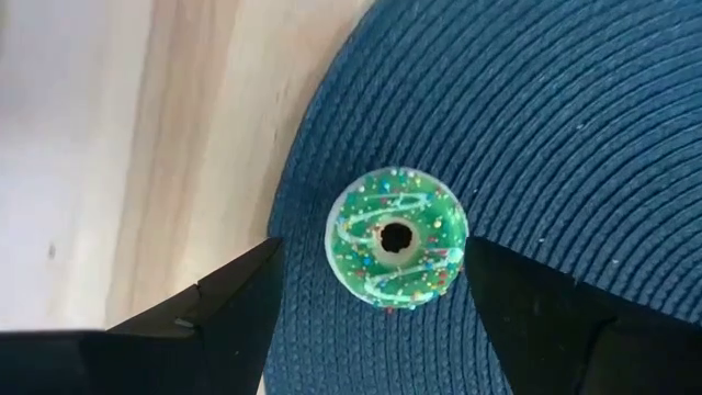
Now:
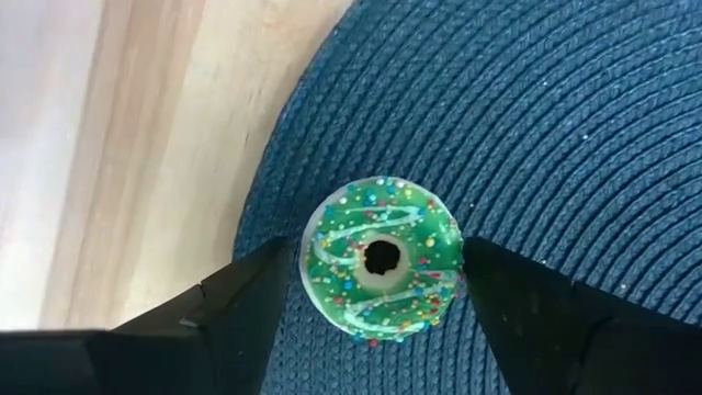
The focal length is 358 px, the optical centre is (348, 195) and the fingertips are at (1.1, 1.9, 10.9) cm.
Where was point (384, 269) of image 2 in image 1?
[398, 247]
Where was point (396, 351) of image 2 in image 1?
[409, 319]
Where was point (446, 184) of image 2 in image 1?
[452, 172]
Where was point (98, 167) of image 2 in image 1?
[150, 168]
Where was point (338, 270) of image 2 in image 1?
[358, 248]
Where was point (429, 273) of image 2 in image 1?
[437, 250]
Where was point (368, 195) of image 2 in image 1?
[383, 184]
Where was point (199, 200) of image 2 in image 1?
[236, 191]
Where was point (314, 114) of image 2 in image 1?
[333, 113]
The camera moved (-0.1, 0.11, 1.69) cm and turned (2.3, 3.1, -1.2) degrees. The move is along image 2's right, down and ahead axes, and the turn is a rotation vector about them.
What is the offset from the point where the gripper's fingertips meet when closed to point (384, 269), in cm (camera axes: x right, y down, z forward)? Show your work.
In image 1: (398, 247)
Lens distortion: small
With the camera's turn undone = (398, 247) rotated by (-2.3, -3.1, 1.2) degrees = (377, 262)
Disparity in x = 377 − 384 = -7 px, too small to triangulate
Estimated depth ≈ 10.7 cm
Right of the camera = (x − centre x) × depth ÷ focal length = (384 − 348) × 10.7 ÷ 358 = 1.1 cm
Down from the camera = (y − centre y) × depth ÷ focal length = (269 − 195) × 10.7 ÷ 358 = 2.2 cm
From the fingertips = (right, down, depth) − fingertips = (1.1, 2.2, 10.7) − (1.1, 1.9, 10.9) = (0.0, 0.3, -0.2) cm
Between the fingers? yes
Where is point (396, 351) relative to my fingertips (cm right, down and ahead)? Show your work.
In image 1: (409, 319)
Lens distortion: small
With the camera's turn undone = (409, 319) rotated by (-2.3, -3.1, 1.2) degrees = (387, 335)
Disparity in y = 335 − 351 = -16 px
Pixels from centre = 335 − 195 = 140 px
Depth = (focal length × move down − pixels from centre × move ahead) ÷ disparity = (358 × 0.11 − 140 × 1.69) ÷ (-16) = (39.38 − 236.6) ÷ (-16) = -197.22 ÷ (-16) = 12.3 cm
Right of the camera = (x − centre x) × depth ÷ focal length = (396 − 348) × 12.3 ÷ 358 = 1.6 cm
Down from the camera = (y − centre y) × depth ÷ focal length = (351 − 195) × 12.3 ÷ 358 = 5.4 cm
From the fingertips = (right, down, depth) − fingertips = (1.6, 5.4, 12.3) − (1.1, 1.9, 10.9) = (0.5, 3.5, 1.4) cm
Between the fingers? no
